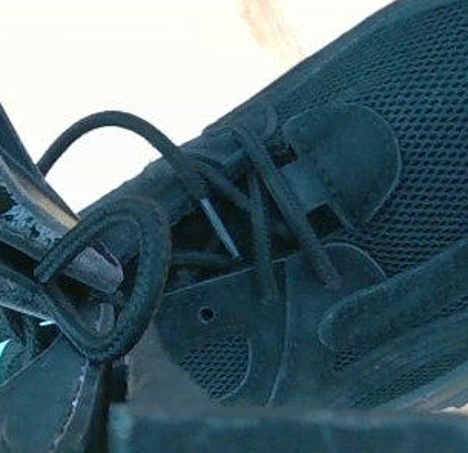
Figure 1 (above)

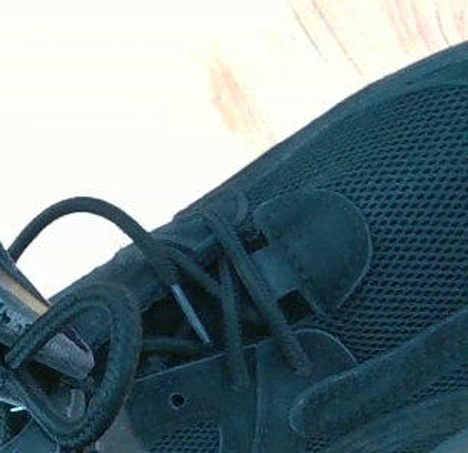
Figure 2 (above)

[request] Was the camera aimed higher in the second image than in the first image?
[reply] yes
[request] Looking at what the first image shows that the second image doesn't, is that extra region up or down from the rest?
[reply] down
